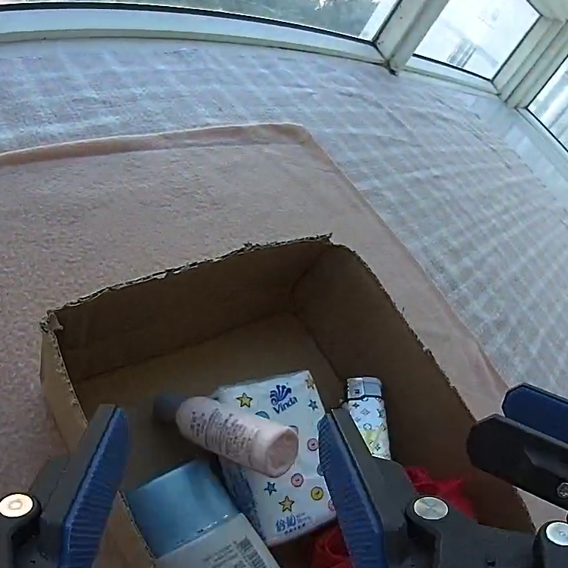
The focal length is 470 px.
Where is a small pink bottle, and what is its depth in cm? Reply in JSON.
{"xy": [237, 433], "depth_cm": 18.1}
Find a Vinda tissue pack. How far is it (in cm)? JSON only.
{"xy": [298, 503], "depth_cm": 18.8}
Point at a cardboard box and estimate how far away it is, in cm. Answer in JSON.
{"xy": [177, 307], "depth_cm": 21.8}
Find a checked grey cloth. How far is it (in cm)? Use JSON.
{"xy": [146, 88], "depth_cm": 40.2}
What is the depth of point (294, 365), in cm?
26.9
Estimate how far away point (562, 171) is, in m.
0.987
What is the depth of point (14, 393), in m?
0.204
